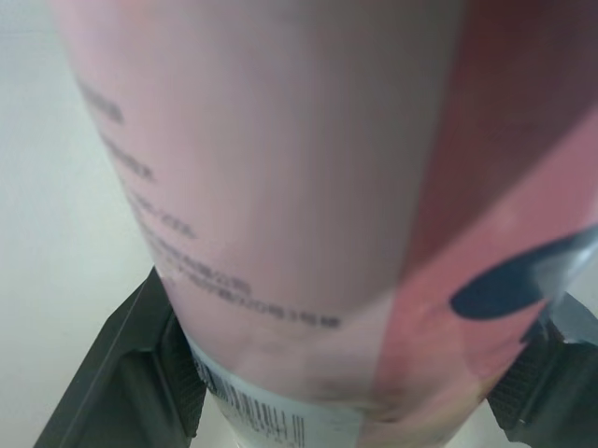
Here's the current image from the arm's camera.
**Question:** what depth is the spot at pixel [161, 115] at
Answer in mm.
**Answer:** 39 millimeters

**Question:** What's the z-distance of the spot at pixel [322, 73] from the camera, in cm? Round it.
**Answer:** 3 centimeters

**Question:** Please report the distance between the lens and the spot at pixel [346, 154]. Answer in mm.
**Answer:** 35 millimeters

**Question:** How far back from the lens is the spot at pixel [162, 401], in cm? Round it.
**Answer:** 6 centimeters

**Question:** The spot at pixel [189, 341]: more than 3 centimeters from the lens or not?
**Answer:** Yep

